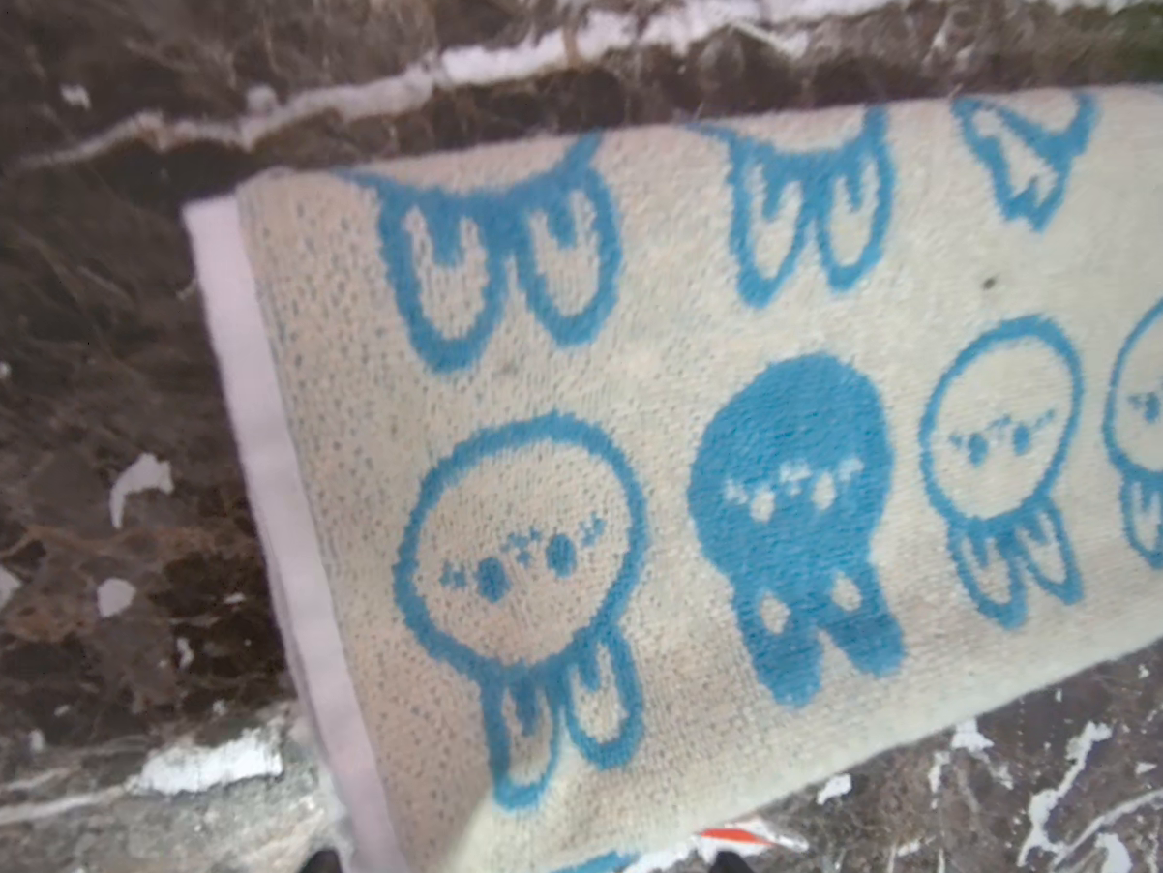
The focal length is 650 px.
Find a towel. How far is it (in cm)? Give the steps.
Pixel: (749, 435)
Endpoints: (752, 118), (897, 745)
Apparent size = sqrt((897 - 752)^2 + (745 - 118)^2) = 644 px
Real size: about 11.7 cm
Depth = focal length * real size / apparent size = 650 * 11.7 / 644 = 11.8 cm
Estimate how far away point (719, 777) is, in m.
0.123
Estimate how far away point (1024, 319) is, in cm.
14.1
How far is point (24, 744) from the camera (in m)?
0.111
